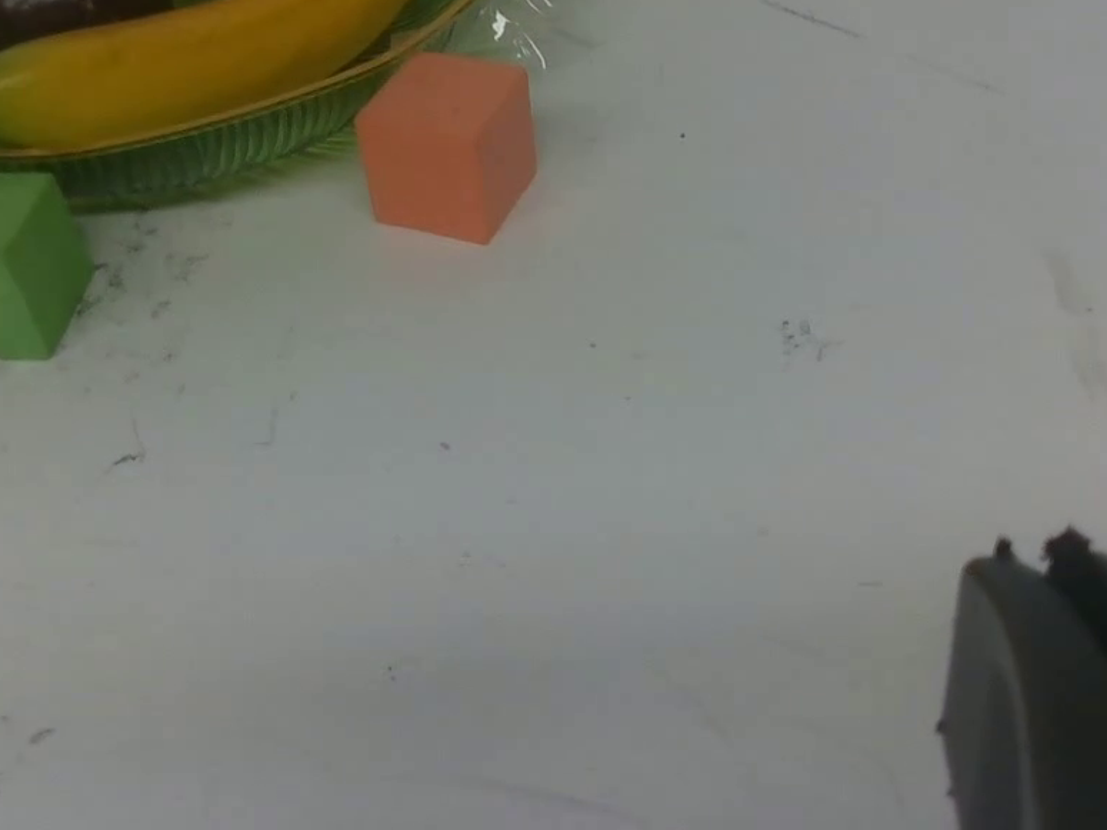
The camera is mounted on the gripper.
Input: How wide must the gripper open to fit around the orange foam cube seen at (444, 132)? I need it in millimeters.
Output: 52 mm
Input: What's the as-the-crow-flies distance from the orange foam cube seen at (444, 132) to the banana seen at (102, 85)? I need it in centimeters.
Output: 9.5 cm
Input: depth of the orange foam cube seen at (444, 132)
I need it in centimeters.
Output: 33.1 cm
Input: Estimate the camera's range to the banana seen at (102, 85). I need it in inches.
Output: 13.7 in
